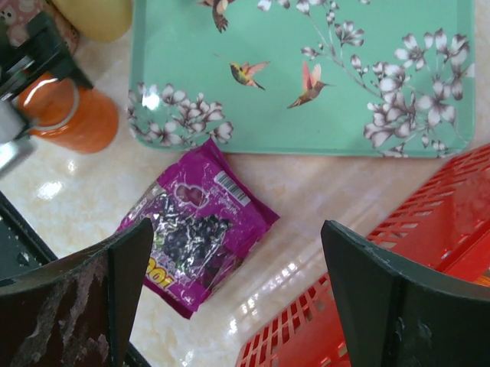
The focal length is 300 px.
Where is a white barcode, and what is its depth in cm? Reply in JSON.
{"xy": [222, 177], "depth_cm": 33.6}
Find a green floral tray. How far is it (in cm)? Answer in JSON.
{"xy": [300, 76], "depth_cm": 40.1}
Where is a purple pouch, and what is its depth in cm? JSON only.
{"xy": [208, 219], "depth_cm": 32.9}
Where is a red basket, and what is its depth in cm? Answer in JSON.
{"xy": [439, 228], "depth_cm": 24.9}
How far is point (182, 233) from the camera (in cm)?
33.1
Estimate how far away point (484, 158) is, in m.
0.304
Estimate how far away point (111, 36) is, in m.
0.402
